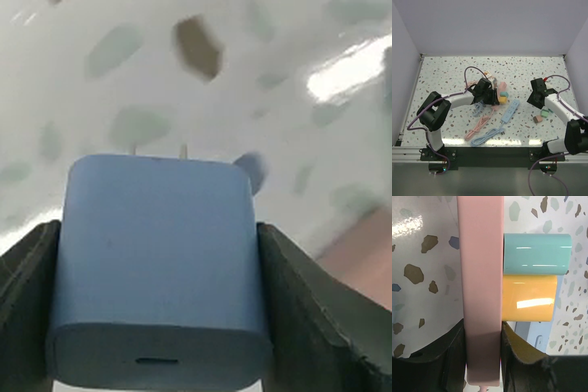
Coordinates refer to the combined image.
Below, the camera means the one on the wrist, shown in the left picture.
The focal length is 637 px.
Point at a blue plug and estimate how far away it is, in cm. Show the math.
Pixel: (154, 268)
Opposite edges: (156, 390), (169, 158)
Span in the image = sqrt((169 - 156)^2 + (390 - 158)^2) = 232 px
True span: about 4.8 cm
Distance = focal length * true span / span in the image = 637 * 4.8 / 232 = 13.2 cm
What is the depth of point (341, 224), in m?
0.215
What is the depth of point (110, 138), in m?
0.212
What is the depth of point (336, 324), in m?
0.088
